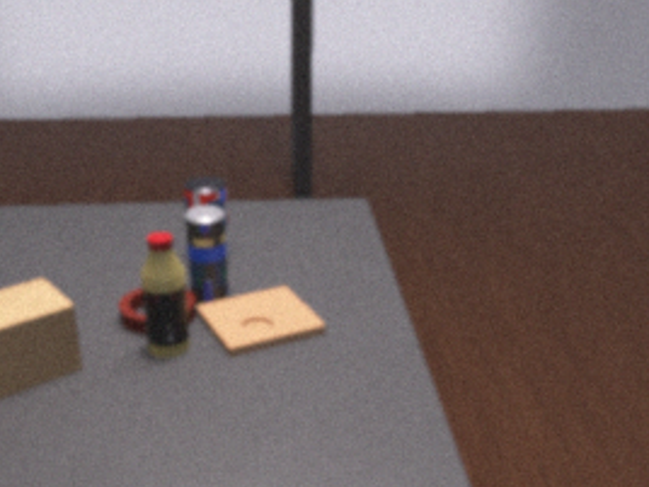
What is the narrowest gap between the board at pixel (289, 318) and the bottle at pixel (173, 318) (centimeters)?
~3 centimetres
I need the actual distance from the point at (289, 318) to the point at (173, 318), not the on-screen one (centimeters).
~16 centimetres
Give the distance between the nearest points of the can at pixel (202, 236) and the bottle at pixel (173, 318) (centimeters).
~8 centimetres
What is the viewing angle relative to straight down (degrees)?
~66°
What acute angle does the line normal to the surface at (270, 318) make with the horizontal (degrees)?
~85°
